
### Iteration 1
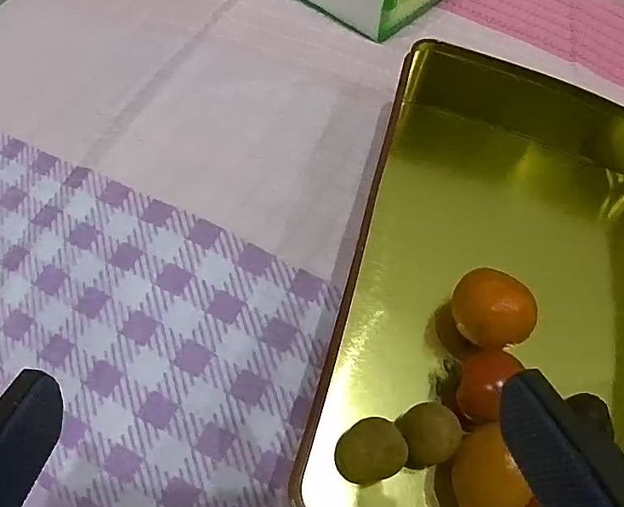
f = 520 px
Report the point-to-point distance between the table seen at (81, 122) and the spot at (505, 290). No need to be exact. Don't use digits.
Twenty-three centimetres.

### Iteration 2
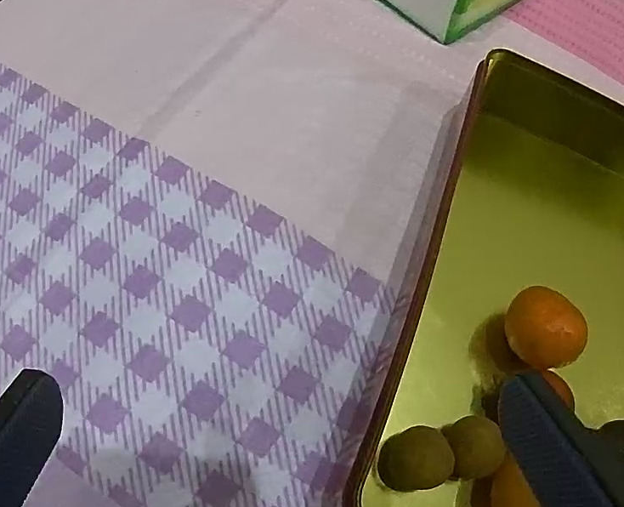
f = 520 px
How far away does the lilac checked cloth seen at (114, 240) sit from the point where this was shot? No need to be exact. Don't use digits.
Twenty-two centimetres.
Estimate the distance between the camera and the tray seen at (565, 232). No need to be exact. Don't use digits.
Twenty-six centimetres.
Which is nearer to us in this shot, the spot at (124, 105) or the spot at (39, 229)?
The spot at (39, 229).
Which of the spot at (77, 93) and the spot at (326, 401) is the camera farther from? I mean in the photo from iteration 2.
The spot at (77, 93).

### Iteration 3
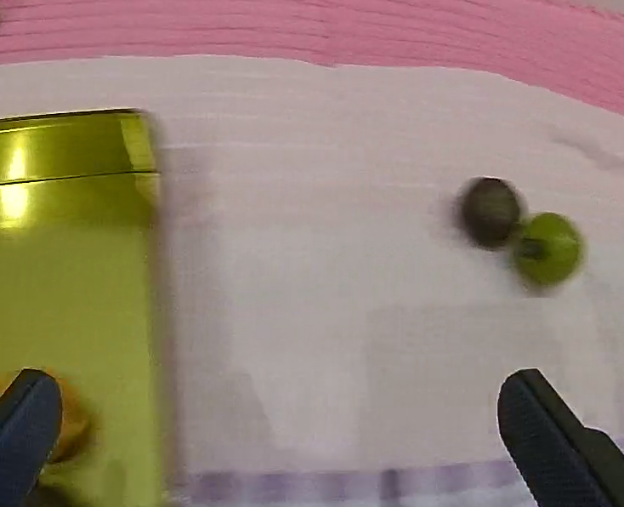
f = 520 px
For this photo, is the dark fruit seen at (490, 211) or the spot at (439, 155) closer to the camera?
The dark fruit seen at (490, 211).
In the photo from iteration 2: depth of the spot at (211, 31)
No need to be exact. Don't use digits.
Twenty-nine centimetres.
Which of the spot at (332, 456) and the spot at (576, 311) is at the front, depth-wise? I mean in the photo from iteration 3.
The spot at (332, 456).
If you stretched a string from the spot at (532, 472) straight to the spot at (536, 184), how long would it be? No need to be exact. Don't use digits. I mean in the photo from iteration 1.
Twenty-two centimetres.
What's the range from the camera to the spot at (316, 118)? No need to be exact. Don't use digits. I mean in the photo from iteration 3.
Thirty centimetres.
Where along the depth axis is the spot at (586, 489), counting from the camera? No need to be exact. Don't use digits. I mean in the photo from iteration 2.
Seven centimetres.
